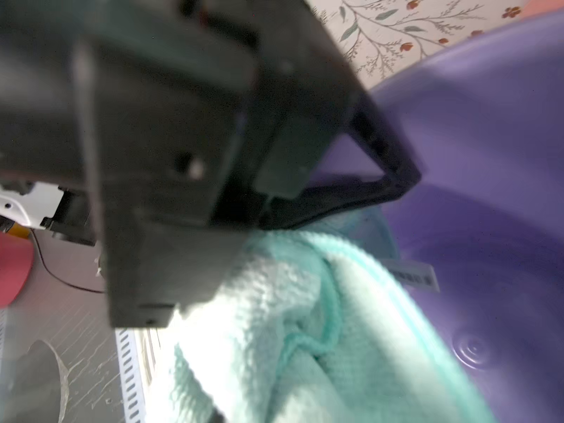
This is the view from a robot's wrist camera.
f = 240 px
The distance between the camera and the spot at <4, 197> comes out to 23.4cm.
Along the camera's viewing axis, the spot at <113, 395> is 33.1cm out.
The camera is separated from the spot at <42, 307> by 45.2cm.
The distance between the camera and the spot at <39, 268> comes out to 49.7cm.
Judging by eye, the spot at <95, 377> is 35.3cm from the camera.
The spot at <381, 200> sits 9.9cm from the camera.
